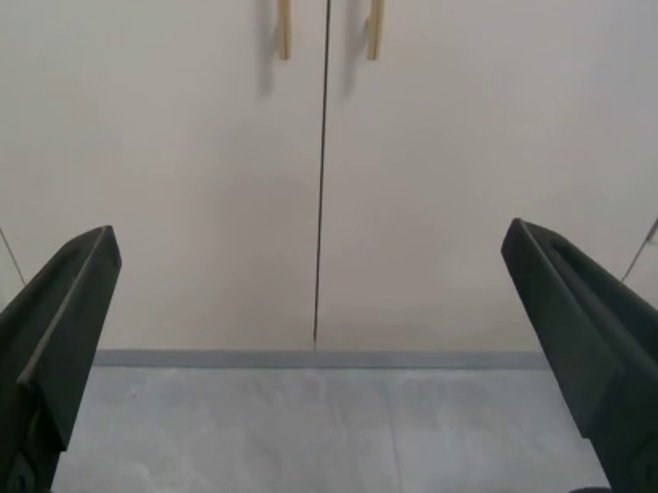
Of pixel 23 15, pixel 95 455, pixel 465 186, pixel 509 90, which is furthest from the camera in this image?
pixel 95 455

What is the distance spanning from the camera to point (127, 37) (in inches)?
18.87

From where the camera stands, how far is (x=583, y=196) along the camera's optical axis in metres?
0.628

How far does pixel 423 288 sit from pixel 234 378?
1.182 feet

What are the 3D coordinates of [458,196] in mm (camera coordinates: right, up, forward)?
(147, 57, 619)

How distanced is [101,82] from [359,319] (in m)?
0.450

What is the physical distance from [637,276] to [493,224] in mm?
224

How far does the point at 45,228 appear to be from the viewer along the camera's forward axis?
24.07 inches

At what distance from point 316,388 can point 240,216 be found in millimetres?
367

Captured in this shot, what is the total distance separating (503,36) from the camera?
50.3 centimetres

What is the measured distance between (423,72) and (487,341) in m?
0.431

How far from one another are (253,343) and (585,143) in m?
0.494

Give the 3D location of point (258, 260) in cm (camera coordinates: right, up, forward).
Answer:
(-9.1, -1.8, 66.6)

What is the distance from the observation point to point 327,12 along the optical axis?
481 millimetres

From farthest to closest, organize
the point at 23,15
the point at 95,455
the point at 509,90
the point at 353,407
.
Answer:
1. the point at 353,407
2. the point at 95,455
3. the point at 509,90
4. the point at 23,15

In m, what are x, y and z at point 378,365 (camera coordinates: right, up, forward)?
(0.082, -0.202, 0.891)

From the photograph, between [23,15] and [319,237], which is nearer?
[23,15]

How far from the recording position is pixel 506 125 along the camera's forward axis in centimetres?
56.4

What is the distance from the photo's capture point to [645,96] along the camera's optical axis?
21.73 inches

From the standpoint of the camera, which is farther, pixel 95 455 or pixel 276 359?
pixel 276 359

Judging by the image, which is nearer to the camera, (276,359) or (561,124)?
(561,124)

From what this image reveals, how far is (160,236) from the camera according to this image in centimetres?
63.1

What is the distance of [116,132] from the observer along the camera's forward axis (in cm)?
54.0
